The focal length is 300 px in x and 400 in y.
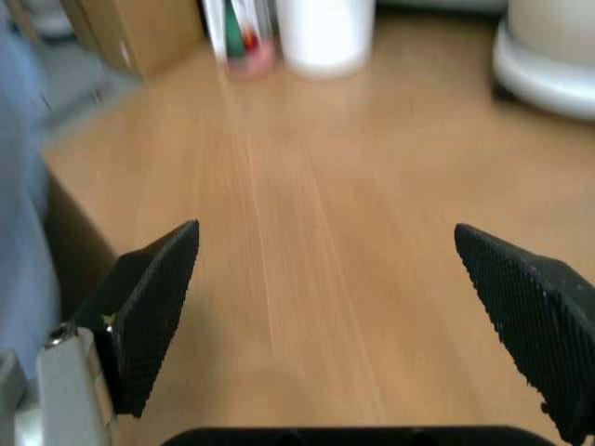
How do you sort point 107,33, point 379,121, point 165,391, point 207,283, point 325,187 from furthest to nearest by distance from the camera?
point 107,33 > point 379,121 > point 325,187 > point 207,283 > point 165,391

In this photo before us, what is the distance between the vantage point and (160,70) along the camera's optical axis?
47.44 inches

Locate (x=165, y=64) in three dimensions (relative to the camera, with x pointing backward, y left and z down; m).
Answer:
(-1.216, 0.529, -0.489)

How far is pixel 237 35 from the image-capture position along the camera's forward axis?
1.10m

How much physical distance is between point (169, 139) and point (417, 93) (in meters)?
0.81

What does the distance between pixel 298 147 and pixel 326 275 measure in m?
0.38

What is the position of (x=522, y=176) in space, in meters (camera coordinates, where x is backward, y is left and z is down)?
(-0.711, -0.545, -0.086)

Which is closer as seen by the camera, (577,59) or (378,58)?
(577,59)

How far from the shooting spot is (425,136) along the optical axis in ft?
2.80

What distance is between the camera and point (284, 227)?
695 millimetres

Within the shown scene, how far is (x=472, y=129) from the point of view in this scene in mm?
845

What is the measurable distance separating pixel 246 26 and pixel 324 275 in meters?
0.86

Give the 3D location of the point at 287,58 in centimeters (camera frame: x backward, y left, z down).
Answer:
(-109.5, 2.7, -45.7)

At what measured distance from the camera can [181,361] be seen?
1.713 feet

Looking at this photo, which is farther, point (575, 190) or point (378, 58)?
point (378, 58)

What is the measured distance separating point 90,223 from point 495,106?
1.18 meters

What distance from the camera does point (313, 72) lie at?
1078 mm

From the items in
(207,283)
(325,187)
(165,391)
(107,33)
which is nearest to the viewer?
(165,391)

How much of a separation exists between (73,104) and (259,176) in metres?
0.77

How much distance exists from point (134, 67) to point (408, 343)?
1.22 metres

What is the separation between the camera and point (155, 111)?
1.13 metres

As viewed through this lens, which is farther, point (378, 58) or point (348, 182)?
point (378, 58)

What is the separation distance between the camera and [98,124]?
1122 millimetres
